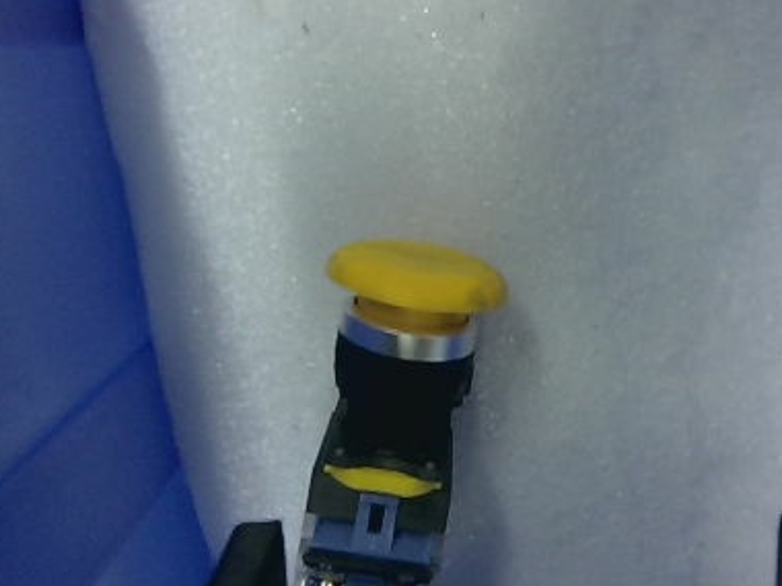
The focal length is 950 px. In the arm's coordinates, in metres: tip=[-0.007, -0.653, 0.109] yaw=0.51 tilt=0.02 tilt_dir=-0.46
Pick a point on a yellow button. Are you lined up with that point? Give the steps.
Yellow button: at (394, 426)
Going straight down, the gripper lands at: (503, 416)
Offset right in the image ~ -0.025 m
Offset up in the image ~ 0.009 m
Image right, in the arm's axes = (cos(yaw), sin(yaw)) = (cos(0.51), sin(0.51)) = (0.873, 0.488)
Image up, in the arm's axes = (-sin(yaw), cos(yaw)) = (-0.488, 0.873)
Move = offset right * image right + offset up * image up = -0.025 * (0.873, 0.488) + 0.009 * (-0.488, 0.873) = (-0.026, -0.004) m
Target = tip + move = (-0.007, -0.653) + (-0.026, -0.004) = (-0.033, -0.657) m
Distance to move = sqrt((-0.026)**2 + (-0.004)**2) = 0.026 m
Lined up (within 0.02 m)? 0.026 >= 0.02, so no
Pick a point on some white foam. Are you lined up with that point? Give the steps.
White foam: at (614, 27)
Going straight down, the gripper lands at: (503, 416)
Offset right in the image ~ 0.026 m
Offset up in the image ~ 0.091 m
Image right, in the arm's axes = (cos(yaw), sin(yaw)) = (cos(0.51), sin(0.51)) = (0.873, 0.488)
Image up, in the arm's axes = (-sin(yaw), cos(yaw)) = (-0.488, 0.873)
Move = offset right * image right + offset up * image up = 0.026 * (0.873, 0.488) + 0.091 * (-0.488, 0.873) = (-0.022, 0.092) m
Target = tip + move = (-0.007, -0.653) + (-0.022, 0.092) = (-0.029, -0.561) m
Distance to move = sqrt((-0.022)**2 + 0.092**2) = 0.095 m
Lined up (within 0.02 m)? 0.095 >= 0.02, so no
